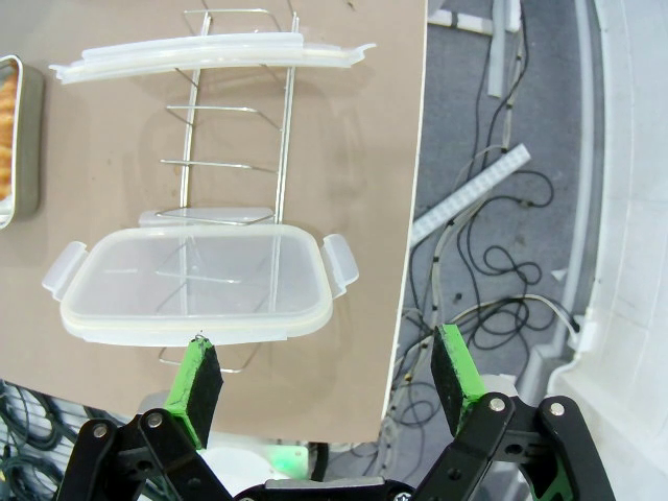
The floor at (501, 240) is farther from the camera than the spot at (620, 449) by 42.4 centimeters.
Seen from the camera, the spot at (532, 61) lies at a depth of 113.0 centimeters.
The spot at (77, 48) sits 29.7 centimeters from the camera.
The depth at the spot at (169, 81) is 31.2 centimeters.
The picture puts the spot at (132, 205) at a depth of 33.5 centimeters.
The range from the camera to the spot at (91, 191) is 33.1 centimeters.
